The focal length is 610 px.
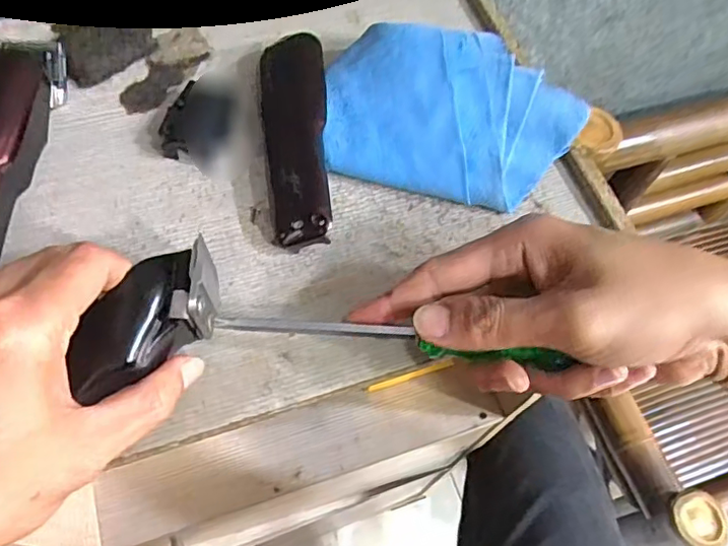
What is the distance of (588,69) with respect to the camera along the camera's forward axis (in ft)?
2.276

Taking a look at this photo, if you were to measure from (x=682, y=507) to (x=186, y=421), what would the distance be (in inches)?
25.55

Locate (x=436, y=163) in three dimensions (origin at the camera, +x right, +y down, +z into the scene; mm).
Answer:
(41, -62, 342)

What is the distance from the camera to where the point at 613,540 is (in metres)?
0.615

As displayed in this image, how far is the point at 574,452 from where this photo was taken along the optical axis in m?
0.667

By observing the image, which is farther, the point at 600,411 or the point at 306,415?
the point at 600,411

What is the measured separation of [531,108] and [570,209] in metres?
0.064

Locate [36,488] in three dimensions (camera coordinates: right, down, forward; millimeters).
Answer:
(-117, 77, 217)

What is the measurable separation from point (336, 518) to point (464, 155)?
89.9 centimetres

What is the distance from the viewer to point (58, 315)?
219mm

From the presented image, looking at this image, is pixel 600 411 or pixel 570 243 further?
pixel 600 411

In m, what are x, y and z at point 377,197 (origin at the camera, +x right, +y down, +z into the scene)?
(0.008, -0.044, 0.356)

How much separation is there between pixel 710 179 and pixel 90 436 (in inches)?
36.33

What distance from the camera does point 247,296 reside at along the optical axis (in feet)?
1.063

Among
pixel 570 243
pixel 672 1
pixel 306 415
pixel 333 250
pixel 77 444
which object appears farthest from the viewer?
pixel 672 1

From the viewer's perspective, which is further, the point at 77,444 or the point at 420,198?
the point at 420,198

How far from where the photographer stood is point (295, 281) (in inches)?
12.97

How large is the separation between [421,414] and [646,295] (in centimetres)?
36.9

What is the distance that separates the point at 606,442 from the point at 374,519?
0.481 m

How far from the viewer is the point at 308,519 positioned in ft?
2.534

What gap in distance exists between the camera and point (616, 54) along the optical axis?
68.7 centimetres

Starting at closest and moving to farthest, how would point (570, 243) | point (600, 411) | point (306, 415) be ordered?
point (570, 243)
point (306, 415)
point (600, 411)

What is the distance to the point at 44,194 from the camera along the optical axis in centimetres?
34.1
